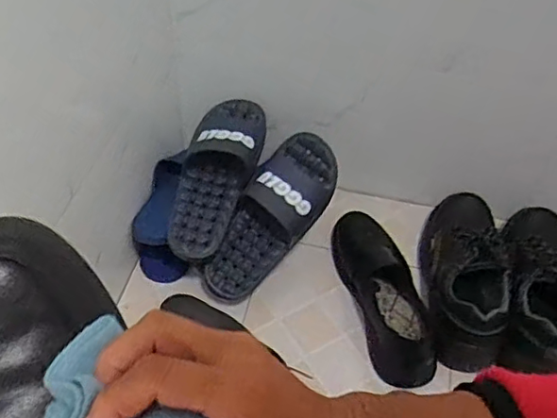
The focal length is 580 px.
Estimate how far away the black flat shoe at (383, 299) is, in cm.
87.0
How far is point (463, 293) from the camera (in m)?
0.819
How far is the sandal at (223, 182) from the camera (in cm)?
86.5
